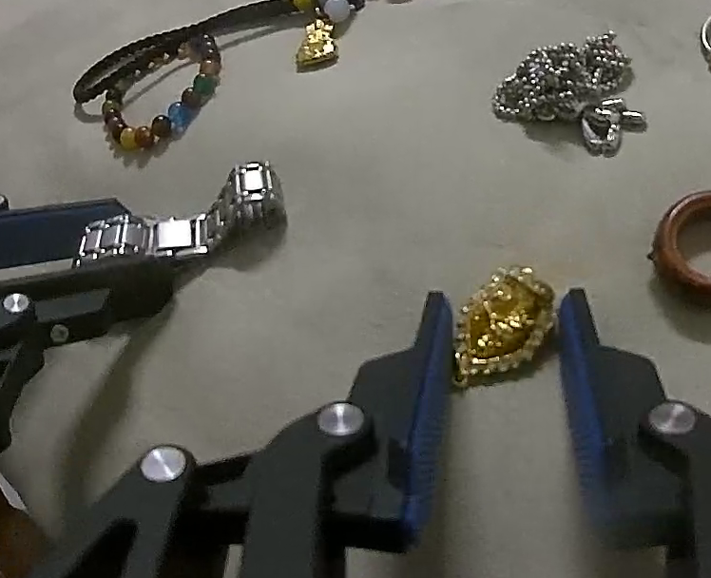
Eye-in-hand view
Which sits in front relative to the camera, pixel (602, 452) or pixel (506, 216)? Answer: Pixel (602, 452).
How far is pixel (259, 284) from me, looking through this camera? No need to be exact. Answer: 16 centimetres.
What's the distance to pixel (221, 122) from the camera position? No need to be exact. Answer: 20 centimetres.
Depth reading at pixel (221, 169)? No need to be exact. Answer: 18 centimetres.
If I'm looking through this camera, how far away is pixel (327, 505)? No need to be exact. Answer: 7 centimetres.
